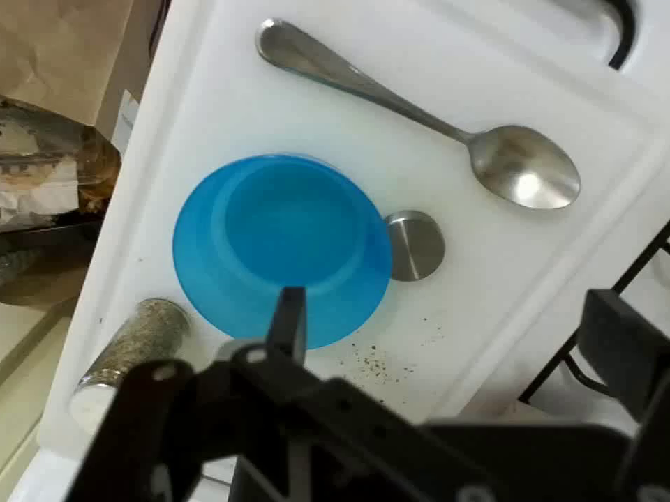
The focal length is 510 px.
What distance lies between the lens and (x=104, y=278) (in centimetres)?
34.4

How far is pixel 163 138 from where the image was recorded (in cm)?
30.0

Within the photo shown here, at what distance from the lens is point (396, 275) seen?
1.051 ft

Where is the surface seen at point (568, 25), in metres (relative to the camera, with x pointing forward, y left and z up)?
(0.303, -0.139, 0.135)

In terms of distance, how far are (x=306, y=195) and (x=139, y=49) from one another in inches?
12.33

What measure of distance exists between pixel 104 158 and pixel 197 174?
0.996 feet

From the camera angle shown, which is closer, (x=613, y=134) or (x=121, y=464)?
(x=121, y=464)

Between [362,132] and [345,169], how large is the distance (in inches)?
0.95

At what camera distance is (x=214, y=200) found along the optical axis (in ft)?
1.002

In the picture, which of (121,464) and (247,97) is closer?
(121,464)

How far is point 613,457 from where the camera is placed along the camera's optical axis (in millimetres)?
86

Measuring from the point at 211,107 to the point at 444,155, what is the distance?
136 millimetres

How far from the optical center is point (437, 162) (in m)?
0.301

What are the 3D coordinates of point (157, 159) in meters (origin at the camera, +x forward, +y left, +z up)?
(0.306, 0.105, 0.054)

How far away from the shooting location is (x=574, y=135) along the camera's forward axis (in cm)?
29.2

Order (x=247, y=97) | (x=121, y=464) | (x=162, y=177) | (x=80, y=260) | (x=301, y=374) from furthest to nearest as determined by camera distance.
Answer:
(x=80, y=260) > (x=162, y=177) > (x=247, y=97) > (x=301, y=374) > (x=121, y=464)

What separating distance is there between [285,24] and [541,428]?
0.238 meters

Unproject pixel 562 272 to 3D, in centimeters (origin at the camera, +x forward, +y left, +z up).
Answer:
(32.9, -14.8, -1.4)

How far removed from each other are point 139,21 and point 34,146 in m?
0.167

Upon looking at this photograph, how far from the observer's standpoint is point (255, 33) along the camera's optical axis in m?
0.273

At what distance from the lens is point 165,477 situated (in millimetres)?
83

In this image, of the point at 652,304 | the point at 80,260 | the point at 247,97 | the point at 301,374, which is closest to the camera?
the point at 301,374

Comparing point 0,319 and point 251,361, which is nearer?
point 251,361
